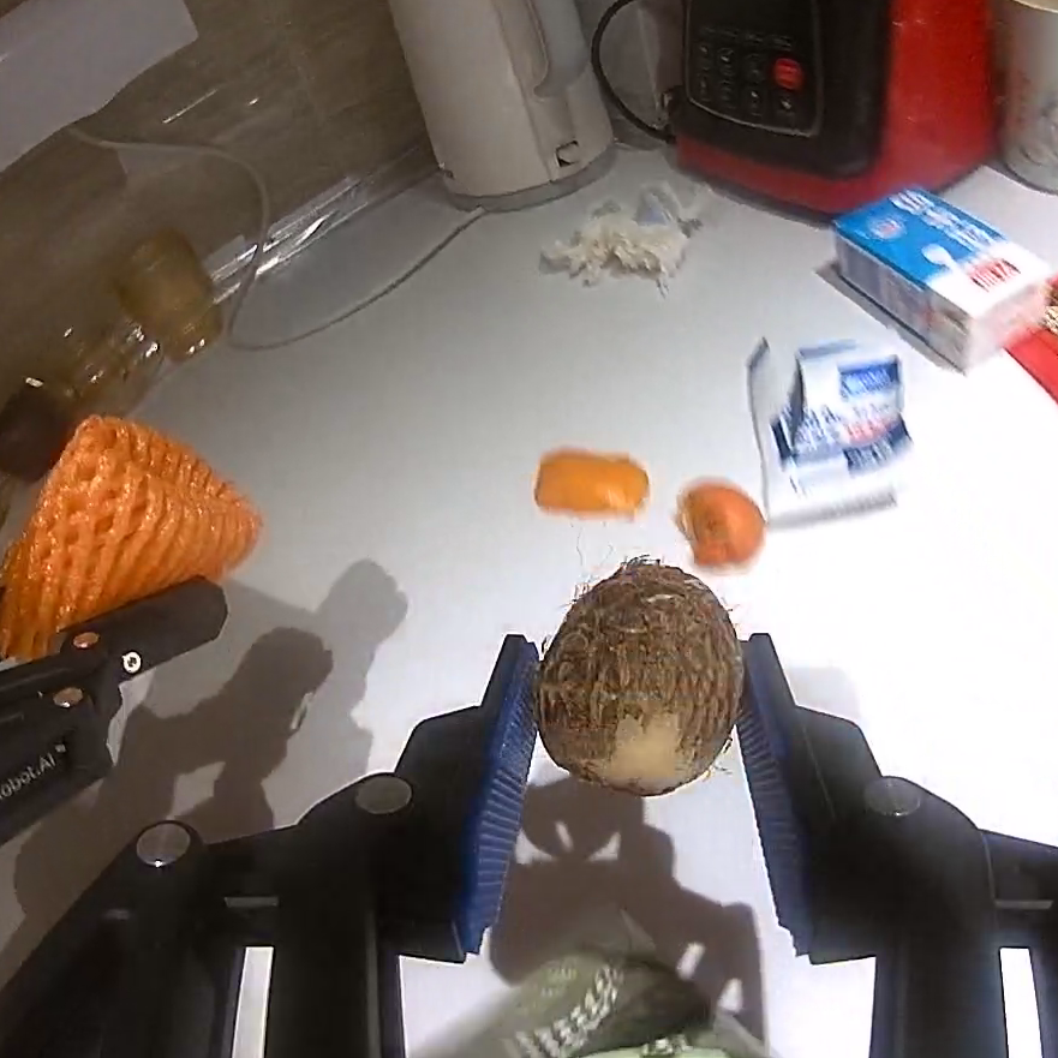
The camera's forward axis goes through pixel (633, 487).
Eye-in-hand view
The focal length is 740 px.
From the gripper camera's point of view, where exactly is the crumpled tissue? Please answer with x, y, z in millimeters using the axes x forward, y right, z up. (437, -6, 143)
Where in 3D space is the brown hairy taro root, relative to the camera? Use the camera axes x forward, y right, z up and give the answer in millimeters. (99, 1, -30)
If the camera's axes are x forward, y right, z up, what are the coordinates of the torn blue-white wrapper relative to the camera, in millimeters? (328, 91, 21)
